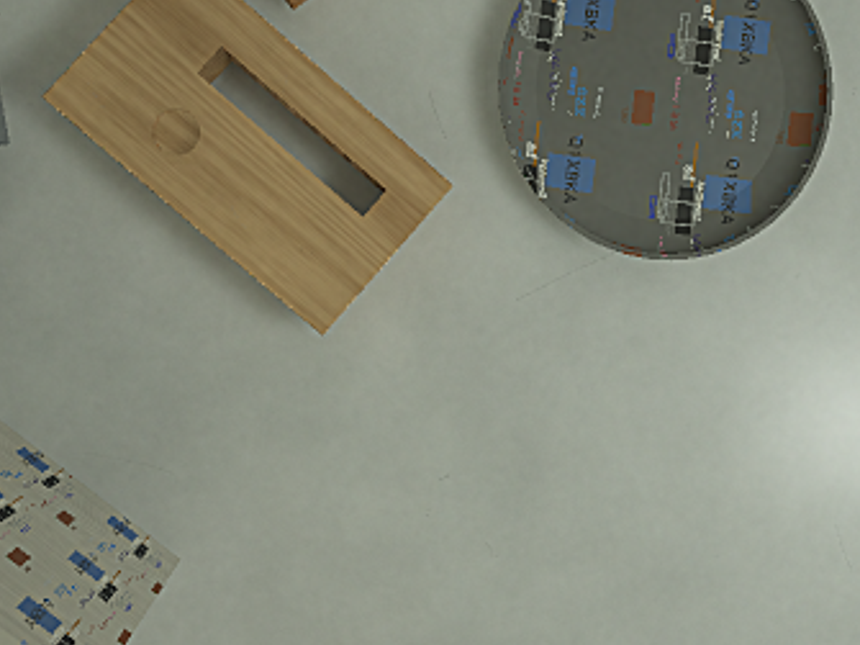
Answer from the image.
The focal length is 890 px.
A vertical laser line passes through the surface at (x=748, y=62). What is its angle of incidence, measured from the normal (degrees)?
0
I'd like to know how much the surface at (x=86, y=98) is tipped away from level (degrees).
0
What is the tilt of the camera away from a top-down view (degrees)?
5
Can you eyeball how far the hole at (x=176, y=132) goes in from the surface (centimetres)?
0.5
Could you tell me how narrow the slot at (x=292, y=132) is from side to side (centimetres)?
1.7
